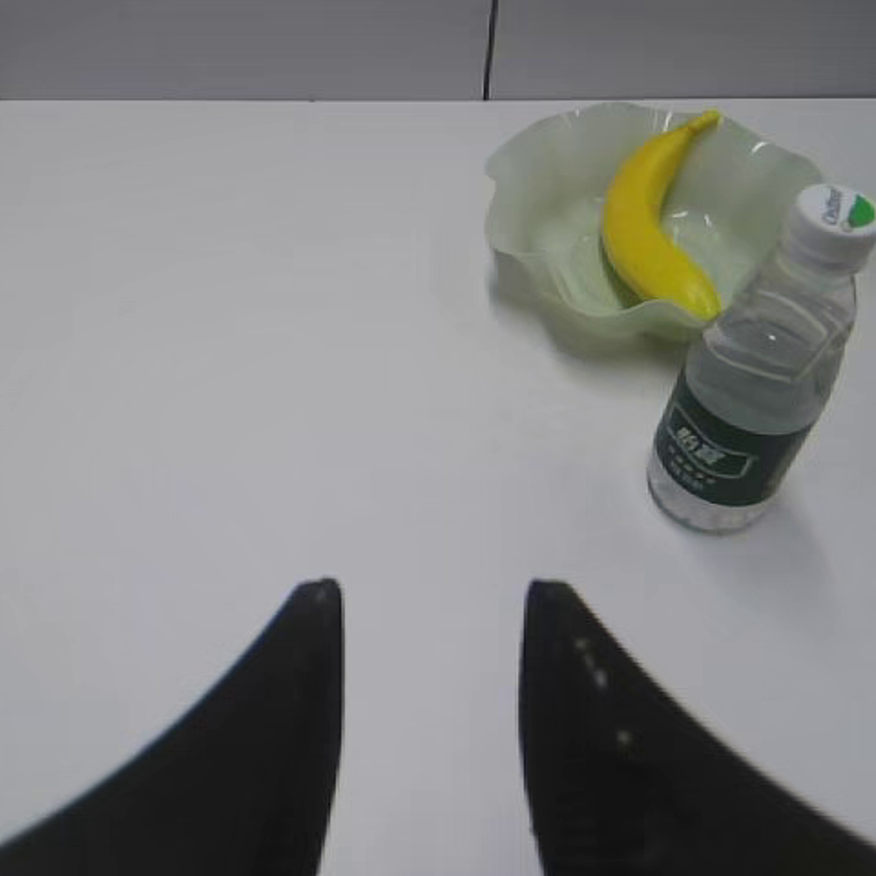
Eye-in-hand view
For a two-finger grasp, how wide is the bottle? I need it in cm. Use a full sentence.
The true width of the bottle is 4.9 cm.
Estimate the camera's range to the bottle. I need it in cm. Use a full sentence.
The camera sees the bottle at a depth of 33.7 cm.
